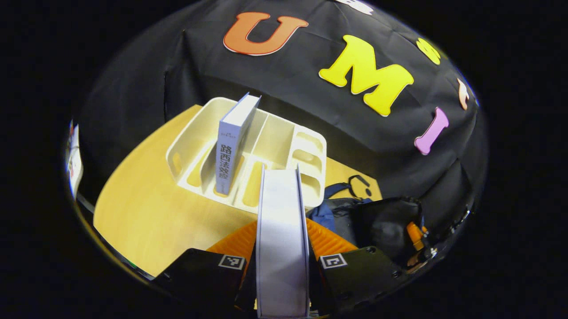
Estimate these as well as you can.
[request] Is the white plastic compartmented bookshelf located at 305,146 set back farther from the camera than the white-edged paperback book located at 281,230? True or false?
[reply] true
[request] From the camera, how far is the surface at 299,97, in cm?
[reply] 48.5 centimeters
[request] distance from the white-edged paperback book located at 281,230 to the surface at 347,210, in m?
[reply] 0.400 meters
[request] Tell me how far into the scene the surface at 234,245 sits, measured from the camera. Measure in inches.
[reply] 3.3 inches
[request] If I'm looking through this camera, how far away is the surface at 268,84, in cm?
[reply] 46.1 centimeters
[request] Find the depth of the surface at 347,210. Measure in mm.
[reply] 414 millimeters
